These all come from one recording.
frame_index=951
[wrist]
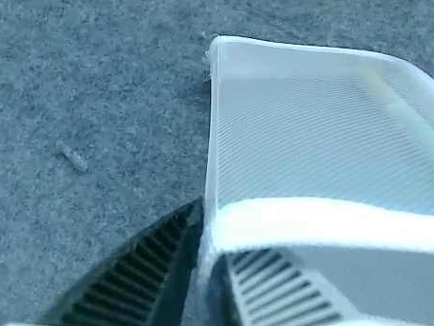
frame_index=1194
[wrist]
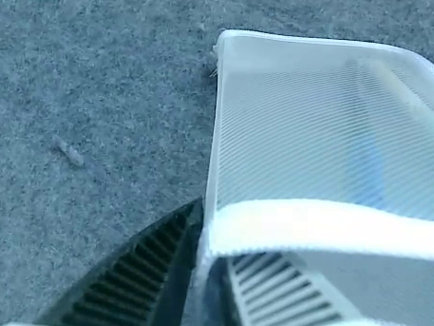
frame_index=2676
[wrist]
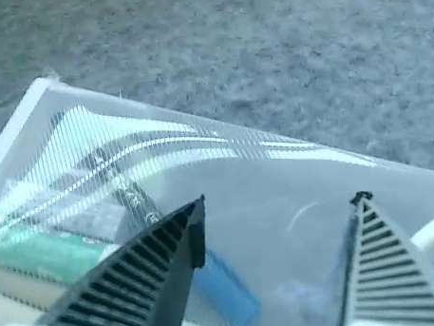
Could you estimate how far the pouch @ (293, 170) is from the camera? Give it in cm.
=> 20.5cm
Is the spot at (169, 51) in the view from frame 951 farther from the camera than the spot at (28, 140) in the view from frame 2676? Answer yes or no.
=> yes
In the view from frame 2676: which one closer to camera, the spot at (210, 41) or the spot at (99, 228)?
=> the spot at (99, 228)
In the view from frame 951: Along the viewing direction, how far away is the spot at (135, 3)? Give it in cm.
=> 31.2cm
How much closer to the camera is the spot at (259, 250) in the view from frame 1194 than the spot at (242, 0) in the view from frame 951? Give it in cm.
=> 19.2cm
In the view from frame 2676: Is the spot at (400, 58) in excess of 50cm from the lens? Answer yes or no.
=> no
